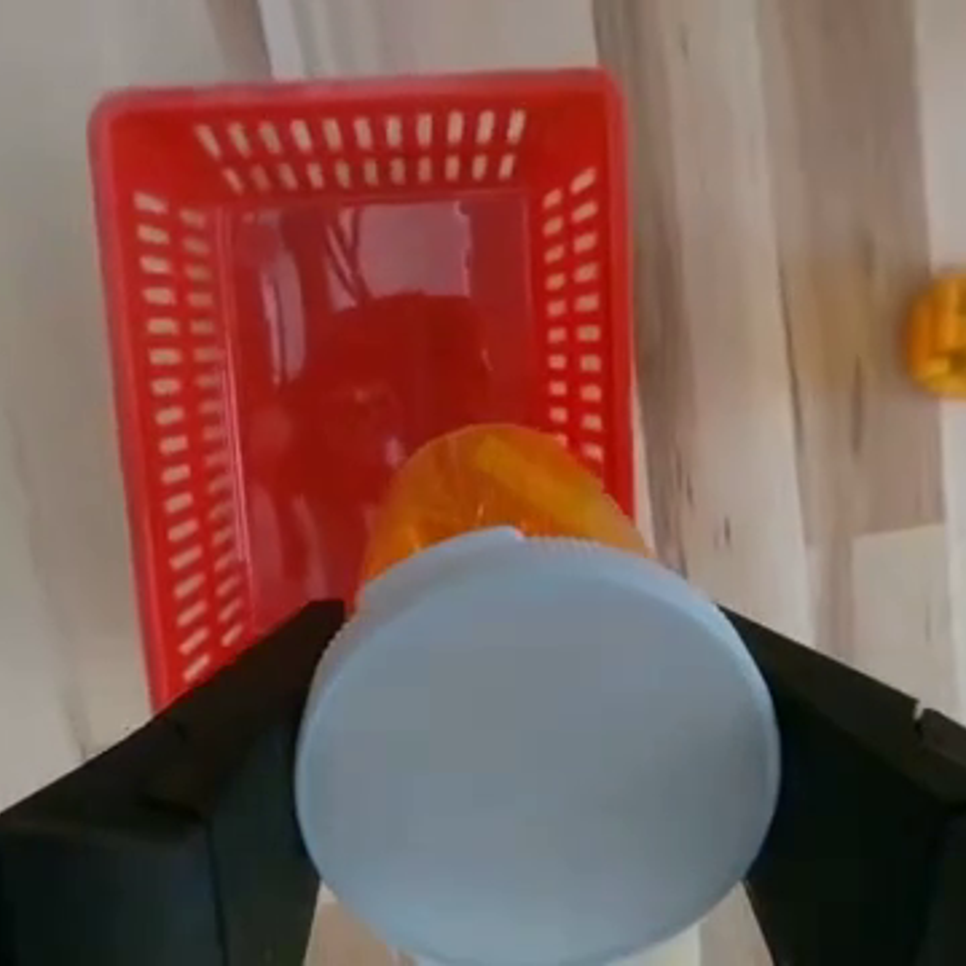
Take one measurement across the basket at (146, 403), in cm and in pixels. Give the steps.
Real size ≈ 11.3 cm
Opposite edges: (116, 402), (632, 359)
Size in the image = √((632 − 116)² + (402 − 359)²) = 518 px
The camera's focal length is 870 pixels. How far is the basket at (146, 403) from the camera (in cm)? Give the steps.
Distance from the camera = focal length × real size / size in the image = 870 × 11.3 / 518 = 19.0 cm
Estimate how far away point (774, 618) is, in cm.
26.1
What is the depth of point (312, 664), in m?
0.086
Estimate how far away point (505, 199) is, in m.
0.237
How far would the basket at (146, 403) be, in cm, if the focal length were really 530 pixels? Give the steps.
Distance from the camera = focal length × real size / size in the image = 530 × 11.3 / 518 = 11.6 cm
